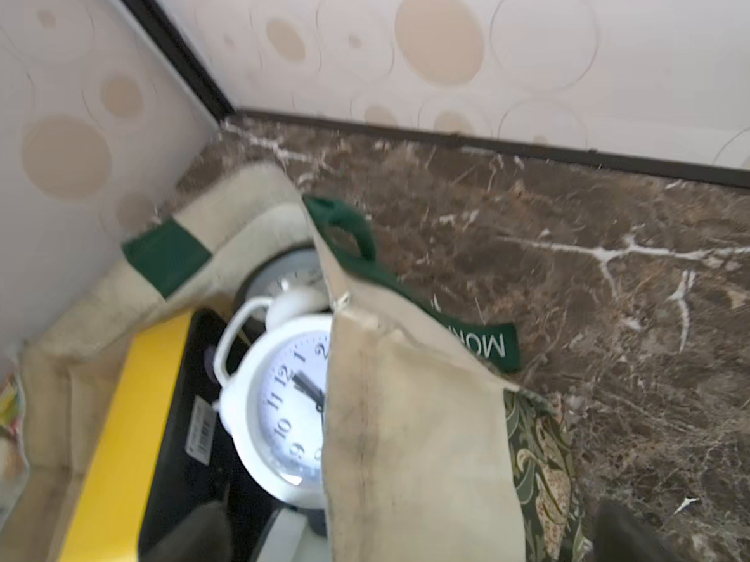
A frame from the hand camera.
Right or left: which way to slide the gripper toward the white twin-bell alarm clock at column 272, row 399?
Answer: left
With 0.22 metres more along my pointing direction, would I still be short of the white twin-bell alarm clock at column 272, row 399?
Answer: Nope.
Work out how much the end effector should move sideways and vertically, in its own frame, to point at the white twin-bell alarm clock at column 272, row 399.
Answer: 0.069 metres left / 0.055 metres down.
